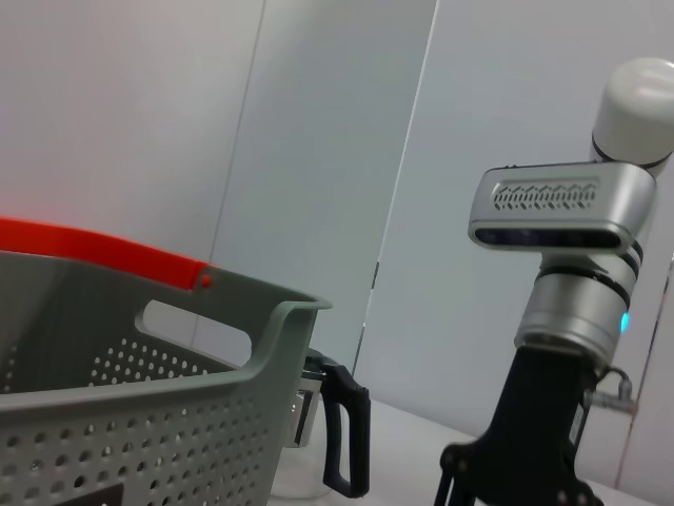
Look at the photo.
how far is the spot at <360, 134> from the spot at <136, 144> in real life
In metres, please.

That's roughly 0.372 m.

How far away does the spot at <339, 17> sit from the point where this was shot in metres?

0.753 m.

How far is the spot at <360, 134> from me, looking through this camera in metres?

0.855 m, roughly.

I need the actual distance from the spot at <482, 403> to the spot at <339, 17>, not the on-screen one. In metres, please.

I get 0.548 m.

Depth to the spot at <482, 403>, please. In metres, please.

Looks like 0.905 m.

